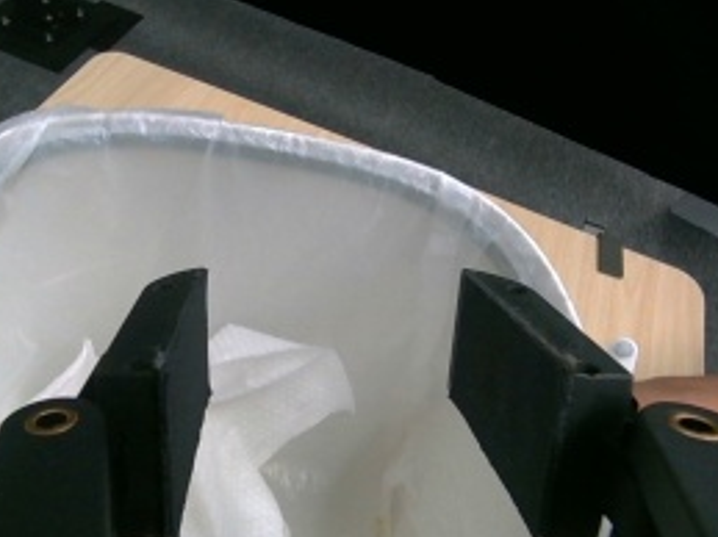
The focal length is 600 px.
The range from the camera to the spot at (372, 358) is 0.261 m.
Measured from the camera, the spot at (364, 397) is 0.275 m away.
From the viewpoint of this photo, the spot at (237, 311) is 0.247 m away.
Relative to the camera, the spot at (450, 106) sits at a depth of 1.608 m.
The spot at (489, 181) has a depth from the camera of 1.485 m.
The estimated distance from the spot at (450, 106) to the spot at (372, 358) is 1.441 m.
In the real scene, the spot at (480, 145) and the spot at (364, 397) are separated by 1.358 m, point to point.
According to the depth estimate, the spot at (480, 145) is 1.549 m from the camera.
